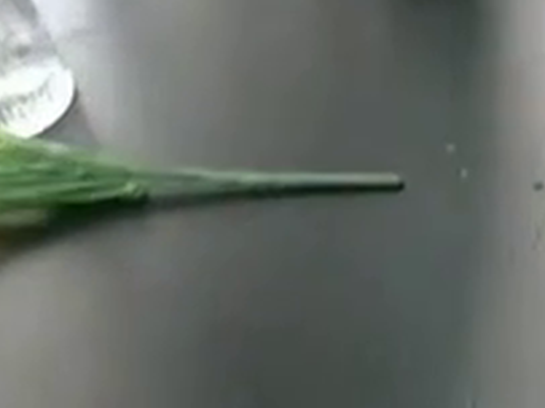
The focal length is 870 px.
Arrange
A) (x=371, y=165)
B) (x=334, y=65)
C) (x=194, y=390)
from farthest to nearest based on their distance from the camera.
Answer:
(x=334, y=65) → (x=371, y=165) → (x=194, y=390)

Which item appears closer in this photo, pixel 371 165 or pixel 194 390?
pixel 194 390

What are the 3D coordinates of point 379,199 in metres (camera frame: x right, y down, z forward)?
(0.047, -0.001, 0.388)

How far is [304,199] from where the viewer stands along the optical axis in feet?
1.31

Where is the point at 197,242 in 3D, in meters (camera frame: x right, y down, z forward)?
(-0.034, 0.018, 0.396)

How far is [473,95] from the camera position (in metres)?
0.42

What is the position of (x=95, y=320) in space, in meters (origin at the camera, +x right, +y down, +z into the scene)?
(-0.078, 0.052, 0.379)

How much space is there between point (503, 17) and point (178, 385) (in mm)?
254

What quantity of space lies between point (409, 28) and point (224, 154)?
0.396ft

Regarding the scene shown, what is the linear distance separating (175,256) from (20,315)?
76 millimetres

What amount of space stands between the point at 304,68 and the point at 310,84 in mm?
14

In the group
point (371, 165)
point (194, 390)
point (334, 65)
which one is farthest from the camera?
point (334, 65)

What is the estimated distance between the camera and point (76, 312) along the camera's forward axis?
38.5 cm

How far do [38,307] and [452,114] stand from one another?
0.694 feet

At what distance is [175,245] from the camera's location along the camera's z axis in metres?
0.40

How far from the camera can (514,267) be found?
1.133 ft

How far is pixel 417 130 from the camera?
1.359 feet

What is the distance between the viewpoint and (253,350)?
347 millimetres

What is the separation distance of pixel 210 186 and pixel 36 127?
0.12 meters

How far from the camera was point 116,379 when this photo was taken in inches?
13.90

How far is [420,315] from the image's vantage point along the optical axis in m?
0.34

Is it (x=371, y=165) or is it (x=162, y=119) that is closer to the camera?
(x=371, y=165)
